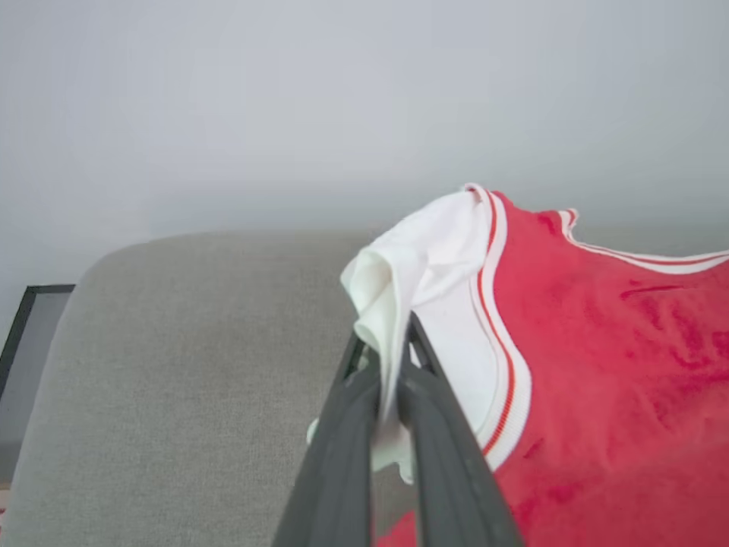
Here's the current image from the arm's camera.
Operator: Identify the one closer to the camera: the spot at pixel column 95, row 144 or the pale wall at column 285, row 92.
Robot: The closer one is the pale wall at column 285, row 92.
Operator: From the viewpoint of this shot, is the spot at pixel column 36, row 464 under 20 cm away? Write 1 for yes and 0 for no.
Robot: 0
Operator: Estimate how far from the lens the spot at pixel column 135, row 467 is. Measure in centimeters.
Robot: Roughly 32.4 cm.
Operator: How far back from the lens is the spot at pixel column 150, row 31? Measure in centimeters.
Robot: Estimated at 34.3 cm.
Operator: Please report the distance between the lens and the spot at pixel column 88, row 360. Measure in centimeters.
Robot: Estimated at 38.0 cm.
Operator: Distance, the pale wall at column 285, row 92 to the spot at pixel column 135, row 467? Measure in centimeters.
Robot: About 37.6 cm apart.
